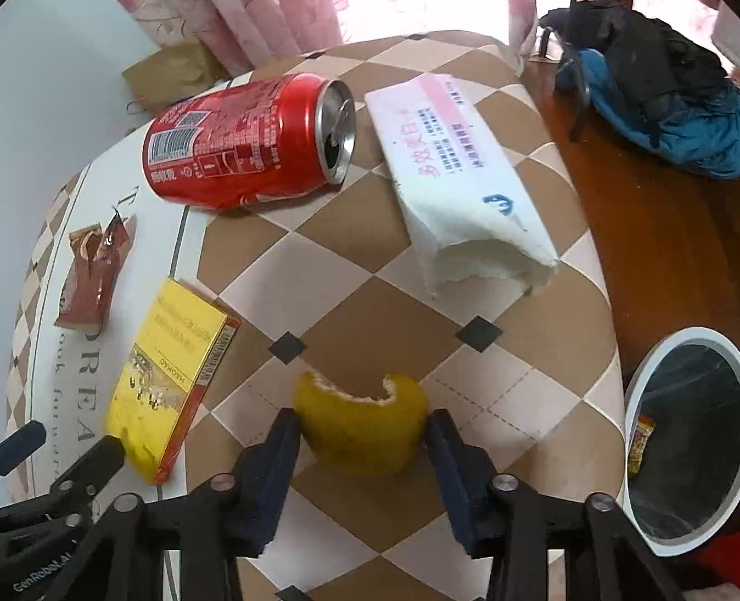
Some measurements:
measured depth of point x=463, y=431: 0.115 meters.
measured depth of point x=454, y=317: 0.130 meters.
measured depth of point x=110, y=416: 0.141 meters.
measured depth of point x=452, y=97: 0.126 meters.
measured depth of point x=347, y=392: 0.129 meters.
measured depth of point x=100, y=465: 0.107 meters.
